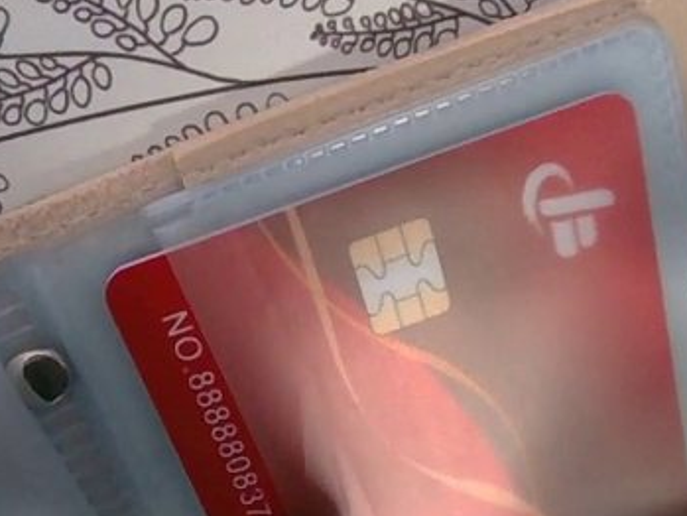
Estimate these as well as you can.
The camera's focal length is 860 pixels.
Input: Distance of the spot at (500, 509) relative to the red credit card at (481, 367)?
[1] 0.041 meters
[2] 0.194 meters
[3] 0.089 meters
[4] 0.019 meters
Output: 4
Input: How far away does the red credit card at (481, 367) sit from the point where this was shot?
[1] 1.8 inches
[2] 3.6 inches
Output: 2
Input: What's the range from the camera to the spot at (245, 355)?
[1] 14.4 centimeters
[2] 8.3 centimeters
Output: 2
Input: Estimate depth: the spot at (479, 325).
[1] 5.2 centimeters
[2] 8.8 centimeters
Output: 2
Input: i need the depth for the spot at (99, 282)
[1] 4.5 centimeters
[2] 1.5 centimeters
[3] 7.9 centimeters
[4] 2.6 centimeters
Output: 3
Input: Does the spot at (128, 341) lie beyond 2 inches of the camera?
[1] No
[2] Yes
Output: 2
